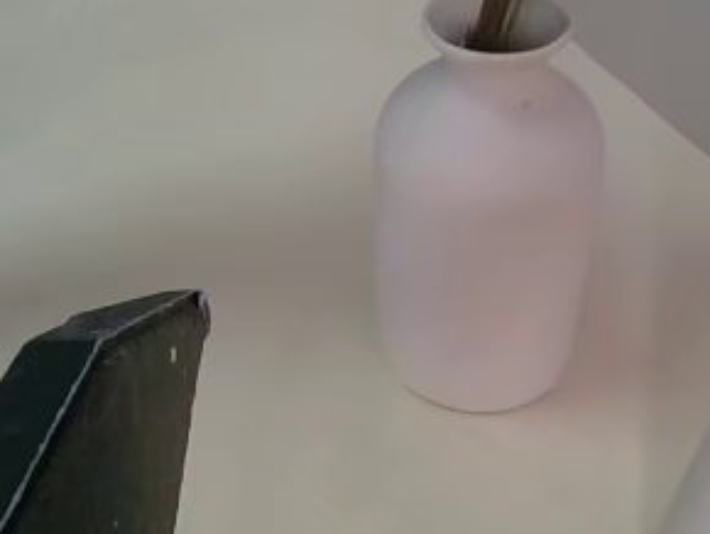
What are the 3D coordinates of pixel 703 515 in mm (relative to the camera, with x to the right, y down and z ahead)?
(89, 63, 244)

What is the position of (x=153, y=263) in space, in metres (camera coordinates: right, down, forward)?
(-0.082, -0.002, 0.404)

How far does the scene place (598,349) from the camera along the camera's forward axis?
14.13 inches

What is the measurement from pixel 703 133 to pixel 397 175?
24.0cm

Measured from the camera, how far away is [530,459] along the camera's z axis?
0.32m

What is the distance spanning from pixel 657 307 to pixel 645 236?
4.5 cm

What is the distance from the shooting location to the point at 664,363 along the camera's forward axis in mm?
353

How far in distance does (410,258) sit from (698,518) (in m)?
0.11

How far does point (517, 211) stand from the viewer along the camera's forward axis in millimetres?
281

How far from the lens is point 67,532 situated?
6.9 centimetres

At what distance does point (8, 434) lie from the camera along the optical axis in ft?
0.23

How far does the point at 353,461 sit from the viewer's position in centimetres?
32.6

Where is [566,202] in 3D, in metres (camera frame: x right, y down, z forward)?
(0.064, -0.020, 0.287)

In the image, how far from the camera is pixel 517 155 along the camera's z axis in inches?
10.74

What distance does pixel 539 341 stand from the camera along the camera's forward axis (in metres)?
0.32
